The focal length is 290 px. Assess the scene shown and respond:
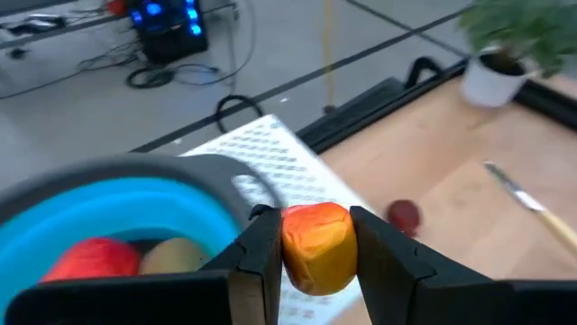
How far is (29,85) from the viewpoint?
2.086m

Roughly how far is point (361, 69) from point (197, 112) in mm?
1257

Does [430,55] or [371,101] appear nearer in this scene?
[371,101]

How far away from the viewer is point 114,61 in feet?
7.456

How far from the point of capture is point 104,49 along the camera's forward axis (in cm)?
236.2

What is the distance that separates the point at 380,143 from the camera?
1.709 ft

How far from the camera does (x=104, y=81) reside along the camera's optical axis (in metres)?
2.112

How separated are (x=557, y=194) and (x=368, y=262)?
537mm

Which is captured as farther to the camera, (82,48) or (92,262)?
(82,48)

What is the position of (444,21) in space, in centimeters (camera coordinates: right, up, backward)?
(148.9, 139.1, -279.3)

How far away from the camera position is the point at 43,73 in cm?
217.2

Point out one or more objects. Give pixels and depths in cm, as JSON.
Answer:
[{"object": "blue bowl", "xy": [109, 193], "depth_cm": 21.4}]

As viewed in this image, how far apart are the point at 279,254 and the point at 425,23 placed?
3.253 m

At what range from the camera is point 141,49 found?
2.301 meters

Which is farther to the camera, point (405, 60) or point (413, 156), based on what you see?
point (405, 60)

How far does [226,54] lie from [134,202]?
2352 mm

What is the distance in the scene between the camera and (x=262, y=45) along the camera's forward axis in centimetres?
244.9

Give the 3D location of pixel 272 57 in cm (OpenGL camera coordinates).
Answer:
(-14.5, 86.4, -233.3)
